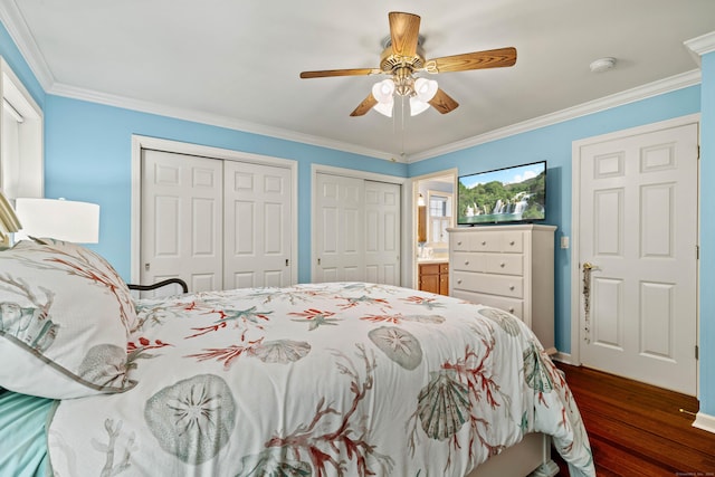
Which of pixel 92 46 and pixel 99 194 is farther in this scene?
pixel 99 194

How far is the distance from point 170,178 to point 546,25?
3.28 m

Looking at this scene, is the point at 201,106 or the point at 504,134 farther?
the point at 504,134

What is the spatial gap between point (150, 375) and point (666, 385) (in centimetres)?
358

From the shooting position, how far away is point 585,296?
3.13 metres

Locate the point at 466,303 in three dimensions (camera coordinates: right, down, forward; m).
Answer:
(0.58, 0.35, 1.78)

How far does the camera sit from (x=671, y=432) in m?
2.02

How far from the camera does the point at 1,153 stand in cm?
192

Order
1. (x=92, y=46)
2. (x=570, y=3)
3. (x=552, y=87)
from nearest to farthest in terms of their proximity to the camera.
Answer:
(x=570, y=3), (x=92, y=46), (x=552, y=87)

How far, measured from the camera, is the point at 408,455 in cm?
106

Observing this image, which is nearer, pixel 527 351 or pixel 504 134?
pixel 527 351

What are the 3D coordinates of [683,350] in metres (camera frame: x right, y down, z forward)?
(2.52, 0.87, 2.58)

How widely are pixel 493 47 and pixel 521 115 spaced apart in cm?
138

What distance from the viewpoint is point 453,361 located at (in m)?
1.23

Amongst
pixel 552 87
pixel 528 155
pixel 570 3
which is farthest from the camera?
pixel 528 155

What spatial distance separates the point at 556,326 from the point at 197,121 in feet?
13.6

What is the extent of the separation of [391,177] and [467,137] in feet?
3.88

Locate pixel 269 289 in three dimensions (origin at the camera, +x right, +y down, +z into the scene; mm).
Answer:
(-588, 344, 2230)

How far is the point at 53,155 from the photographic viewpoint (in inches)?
106

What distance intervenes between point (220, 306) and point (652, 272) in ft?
10.8

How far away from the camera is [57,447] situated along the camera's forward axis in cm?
66

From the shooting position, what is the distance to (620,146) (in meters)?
2.90

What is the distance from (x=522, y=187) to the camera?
3439mm
